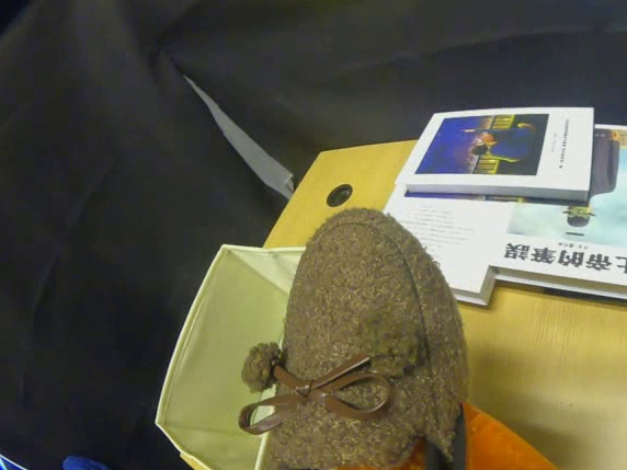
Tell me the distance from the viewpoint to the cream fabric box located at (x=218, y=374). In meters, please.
The camera is 0.437 meters from the cream fabric box located at (x=218, y=374).
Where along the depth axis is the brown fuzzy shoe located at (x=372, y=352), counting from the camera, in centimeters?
Depth: 11.3 centimeters.
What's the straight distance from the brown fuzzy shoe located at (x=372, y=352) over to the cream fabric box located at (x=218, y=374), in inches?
Around 15.4 inches.
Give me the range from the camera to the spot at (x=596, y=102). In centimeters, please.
41.9 centimeters, roughly.
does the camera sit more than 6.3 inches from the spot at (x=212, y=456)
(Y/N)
Y
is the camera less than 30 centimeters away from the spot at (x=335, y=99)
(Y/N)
N
